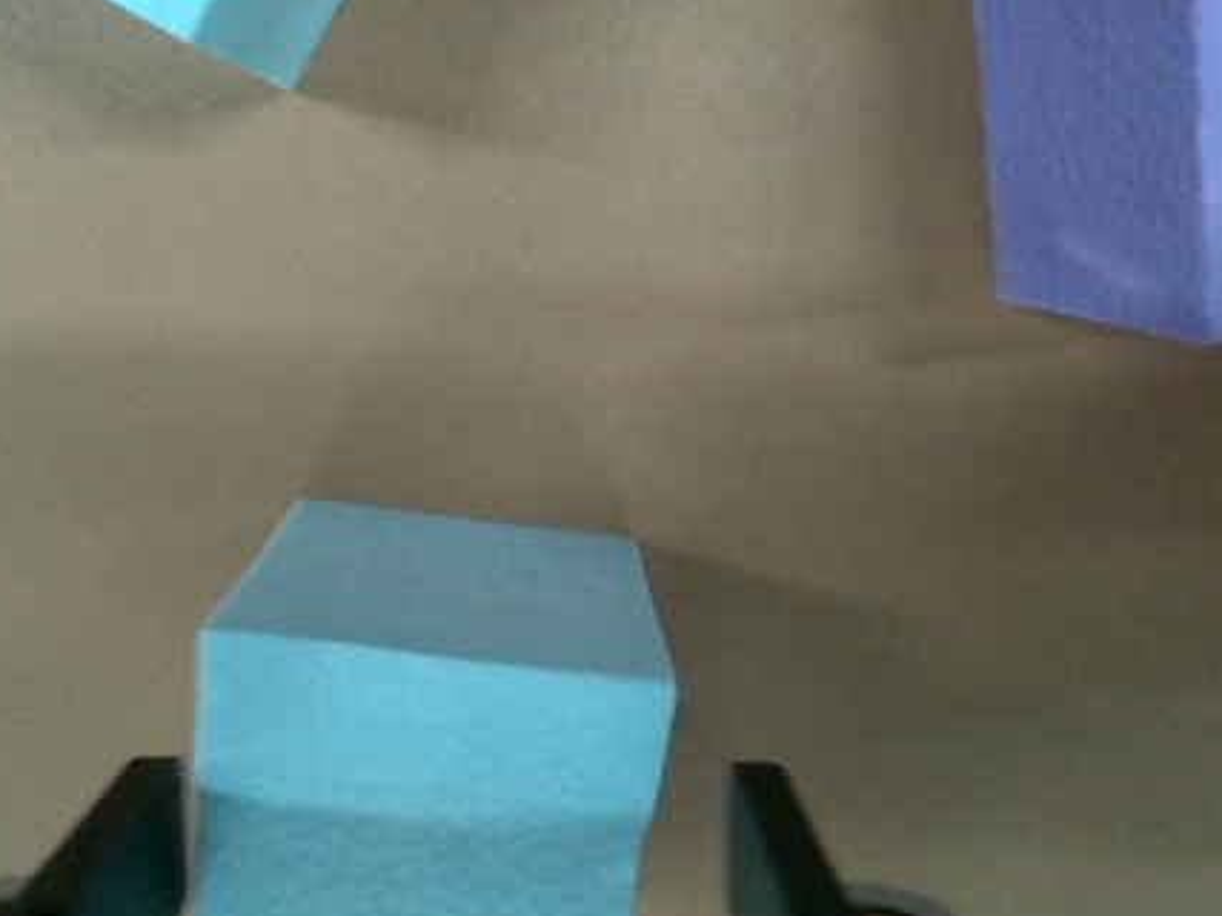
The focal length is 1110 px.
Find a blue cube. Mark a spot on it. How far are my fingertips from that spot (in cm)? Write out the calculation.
Where the fingertips would meet: pixel (454, 841), depth ~ 16.4 cm
Blue cube: pixel (436, 694), depth ~ 13.6 cm
Ahead = object depth - fingertip depth = 13.6 - 16.4 = -2.8 cm
Right of the fingertips ~ 0.0 cm
Down from the fingertips ~ -2.9 cm
Distance = sqrt(ahead**2 + right**2 + down**2) = sqrt((-2.8)**2 + 0.0**2 + (-2.9)**2) = 4.0 cm
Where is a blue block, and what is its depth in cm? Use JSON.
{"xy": [1206, 7], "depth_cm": 12.1}
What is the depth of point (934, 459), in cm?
18.9
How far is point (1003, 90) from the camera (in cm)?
17.0
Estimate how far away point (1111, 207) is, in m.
0.14
